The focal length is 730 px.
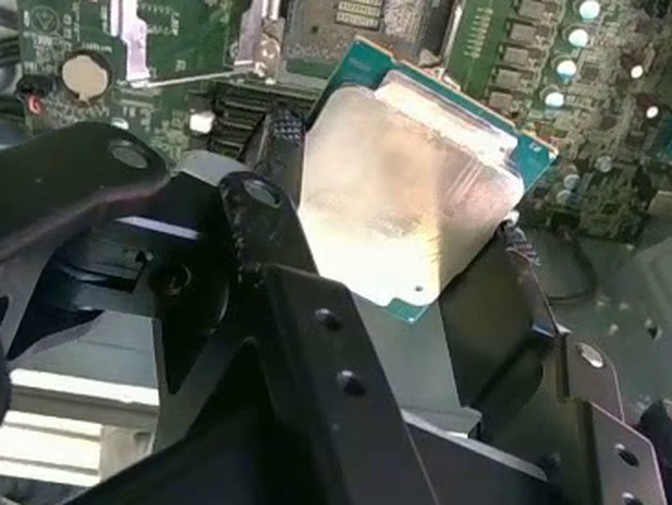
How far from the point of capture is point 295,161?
0.426 ft

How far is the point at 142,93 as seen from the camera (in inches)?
12.98

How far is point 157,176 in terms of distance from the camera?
0.337 ft

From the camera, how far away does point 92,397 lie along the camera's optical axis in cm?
23.1

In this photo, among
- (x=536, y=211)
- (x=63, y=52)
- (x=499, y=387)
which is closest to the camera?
(x=499, y=387)

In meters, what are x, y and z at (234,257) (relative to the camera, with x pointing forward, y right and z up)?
(0.097, -0.013, -0.001)

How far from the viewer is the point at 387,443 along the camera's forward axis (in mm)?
72

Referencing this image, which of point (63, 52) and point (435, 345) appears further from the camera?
point (63, 52)

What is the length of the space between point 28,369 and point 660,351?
0.229 m

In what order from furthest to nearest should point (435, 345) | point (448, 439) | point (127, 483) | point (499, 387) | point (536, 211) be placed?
1. point (536, 211)
2. point (435, 345)
3. point (499, 387)
4. point (448, 439)
5. point (127, 483)

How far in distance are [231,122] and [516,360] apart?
0.235m

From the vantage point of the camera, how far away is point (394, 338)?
11.35 inches

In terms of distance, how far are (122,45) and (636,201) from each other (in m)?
0.251

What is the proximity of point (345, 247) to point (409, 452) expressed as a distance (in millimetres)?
79

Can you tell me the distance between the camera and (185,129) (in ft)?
1.116

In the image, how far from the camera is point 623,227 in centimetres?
36.5

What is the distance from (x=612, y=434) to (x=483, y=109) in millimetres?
67

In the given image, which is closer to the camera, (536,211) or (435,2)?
(435,2)

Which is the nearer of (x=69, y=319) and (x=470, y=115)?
(x=69, y=319)

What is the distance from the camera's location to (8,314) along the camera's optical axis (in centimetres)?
8.6

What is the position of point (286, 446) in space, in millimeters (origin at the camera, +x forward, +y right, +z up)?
(74, -5, -19)

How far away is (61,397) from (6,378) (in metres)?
0.180

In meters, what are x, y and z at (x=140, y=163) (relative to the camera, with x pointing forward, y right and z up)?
(0.103, -0.027, 0.013)
